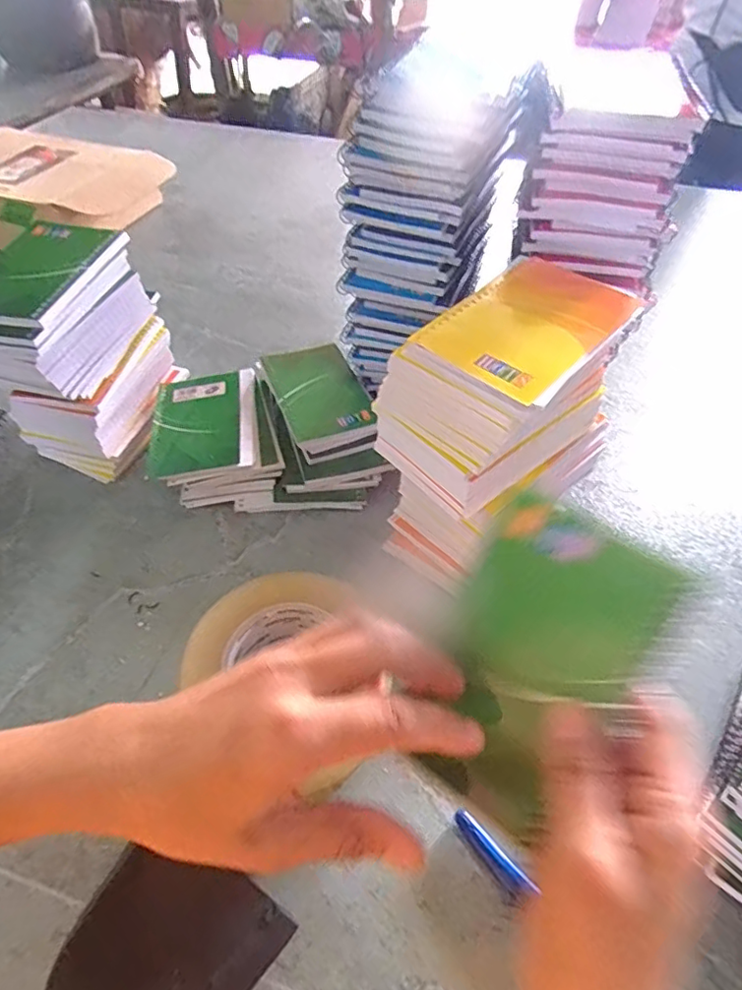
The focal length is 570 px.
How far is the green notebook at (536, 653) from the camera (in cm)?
22.7
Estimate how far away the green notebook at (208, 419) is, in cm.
53.0
